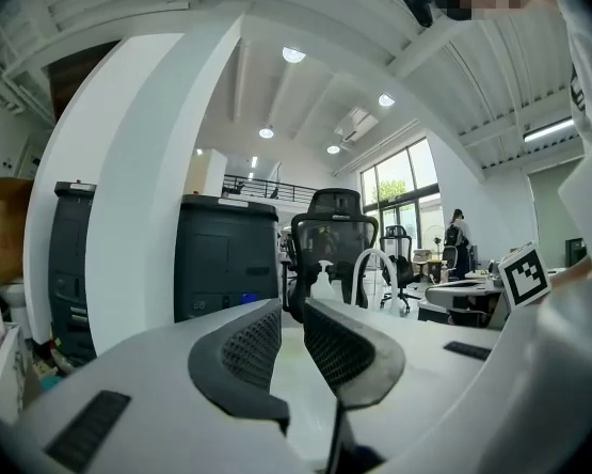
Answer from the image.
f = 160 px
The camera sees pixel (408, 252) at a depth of 198 cm.
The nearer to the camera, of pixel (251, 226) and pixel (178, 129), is pixel (178, 129).
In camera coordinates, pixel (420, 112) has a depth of 338 cm.
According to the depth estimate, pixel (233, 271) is 70 cm from the camera.
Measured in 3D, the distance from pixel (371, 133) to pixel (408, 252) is 535 cm.
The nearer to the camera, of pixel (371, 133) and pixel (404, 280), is pixel (404, 280).
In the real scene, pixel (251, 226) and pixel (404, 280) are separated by 225 cm, point to point.
